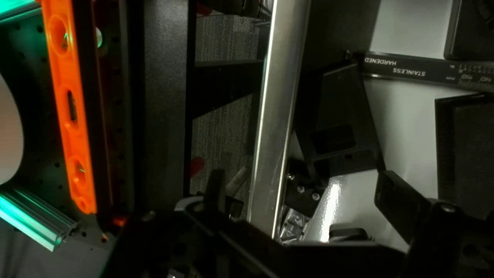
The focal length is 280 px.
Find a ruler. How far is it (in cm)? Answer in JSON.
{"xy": [469, 75], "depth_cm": 17.8}
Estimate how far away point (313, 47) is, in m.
0.203
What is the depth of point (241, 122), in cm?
112.0
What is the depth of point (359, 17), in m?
0.191
